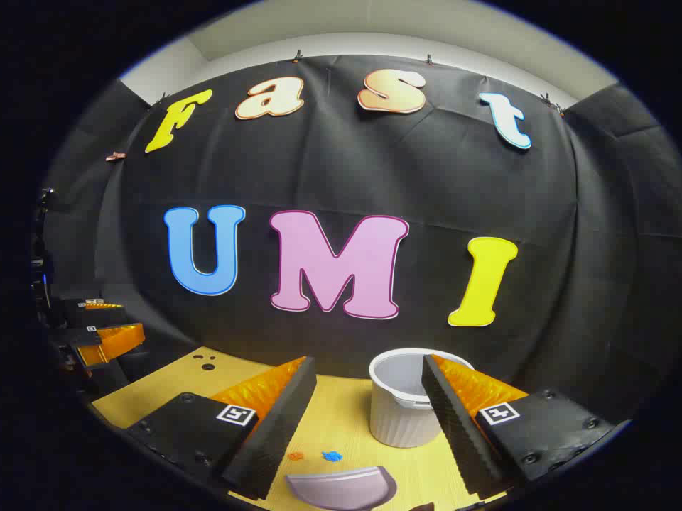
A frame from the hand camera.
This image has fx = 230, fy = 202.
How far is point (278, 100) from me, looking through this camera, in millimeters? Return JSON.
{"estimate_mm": 482}
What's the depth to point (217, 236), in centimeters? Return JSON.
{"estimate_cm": 56.3}
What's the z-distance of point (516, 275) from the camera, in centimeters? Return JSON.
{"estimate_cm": 49.4}
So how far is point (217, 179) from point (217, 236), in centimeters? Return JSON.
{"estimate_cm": 18.3}
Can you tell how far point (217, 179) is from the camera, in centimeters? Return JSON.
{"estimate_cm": 54.5}
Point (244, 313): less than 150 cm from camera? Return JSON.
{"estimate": true}
